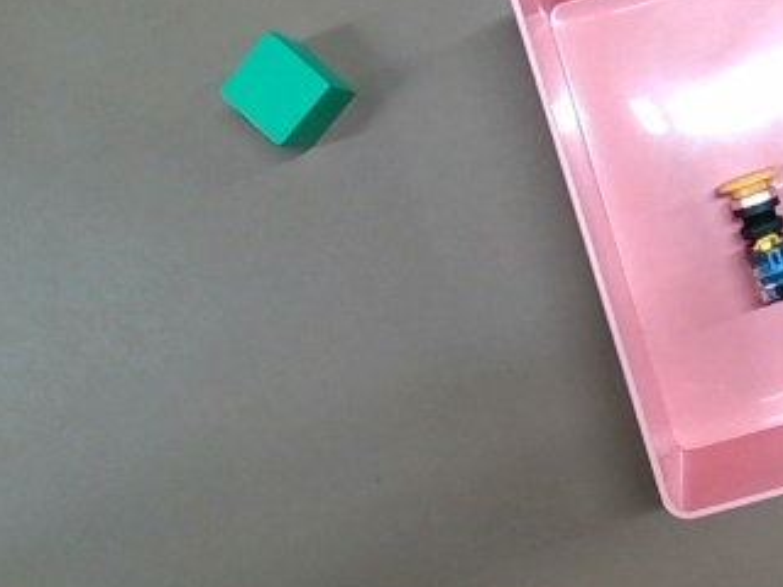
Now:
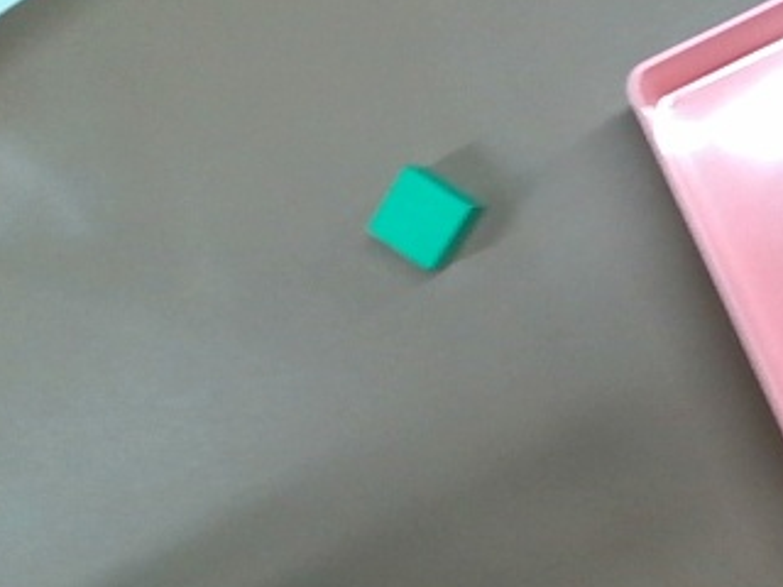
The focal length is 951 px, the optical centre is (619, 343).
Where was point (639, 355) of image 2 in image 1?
[493, 273]
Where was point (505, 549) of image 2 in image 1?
[328, 454]
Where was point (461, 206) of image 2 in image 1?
[320, 83]
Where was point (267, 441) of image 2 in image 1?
[92, 307]
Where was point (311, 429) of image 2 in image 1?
[140, 300]
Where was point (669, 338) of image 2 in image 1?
[526, 259]
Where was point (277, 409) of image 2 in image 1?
[106, 274]
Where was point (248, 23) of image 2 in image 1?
out of view
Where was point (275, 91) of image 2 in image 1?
out of view
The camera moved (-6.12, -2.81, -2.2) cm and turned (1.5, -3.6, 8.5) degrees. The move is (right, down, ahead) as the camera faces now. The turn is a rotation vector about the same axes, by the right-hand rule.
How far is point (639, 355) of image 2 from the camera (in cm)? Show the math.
In image 1: (493, 273)
Lens distortion: small
Corrected for the turn = (493, 273) rotated by (-1.5, 3.6, -8.5) degrees = (546, 313)
Parallax in x = 546 − 639 = -93 px
Pixels from centre = 546 − 619 = -73 px
Depth = (focal length × move right − pixels from centre × move ahead) / parallax = (951 × (-6.12) − (-73) × (-2.2)) / (-93) = (-5820.12 − 160.6) / (-93) = -5980.72 / (-93) = 64.3 cm
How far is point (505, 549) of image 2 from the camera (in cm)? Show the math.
In image 1: (328, 454)
Lens distortion: small
Corrected for the turn = (328, 454) rotated by (-1.5, 3.6, -8.5) degrees = (412, 514)
Parallax in x = 412 − 505 = -93 px
Pixels from centre = 412 − 619 = -207 px
Depth = (focal length × move right − pixels from centre × move ahead) / parallax = (951 × (-6.12) − (-207) × (-2.2)) / (-93) = (-5820.12 − 455.4) / (-93) = -6275.52 / (-93) = 67.5 cm
